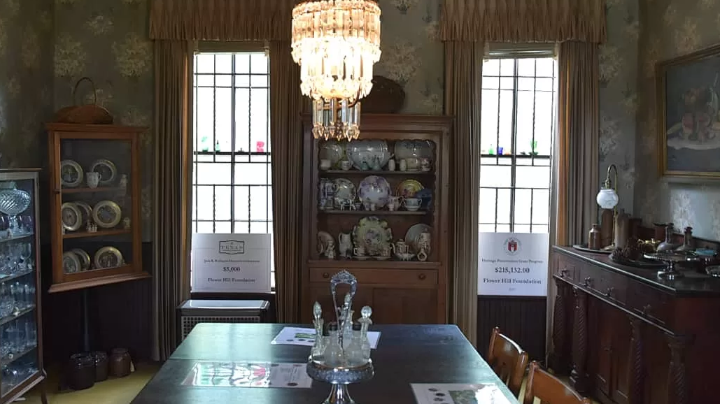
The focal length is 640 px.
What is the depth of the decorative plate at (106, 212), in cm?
473.8
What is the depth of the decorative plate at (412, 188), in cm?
485.2
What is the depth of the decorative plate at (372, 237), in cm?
487.9
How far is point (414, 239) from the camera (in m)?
4.902
